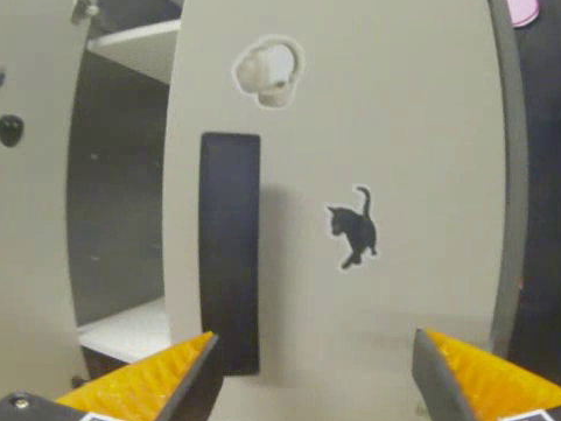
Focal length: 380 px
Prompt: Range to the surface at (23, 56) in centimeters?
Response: 32.3 centimetres

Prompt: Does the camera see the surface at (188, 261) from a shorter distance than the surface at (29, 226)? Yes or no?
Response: yes

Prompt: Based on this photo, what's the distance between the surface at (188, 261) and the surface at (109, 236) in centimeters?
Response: 36.9 centimetres

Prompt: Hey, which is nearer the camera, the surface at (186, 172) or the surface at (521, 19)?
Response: the surface at (186, 172)

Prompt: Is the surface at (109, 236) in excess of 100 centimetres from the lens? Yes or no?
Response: no

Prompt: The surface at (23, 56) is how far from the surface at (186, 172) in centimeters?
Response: 31.5 centimetres

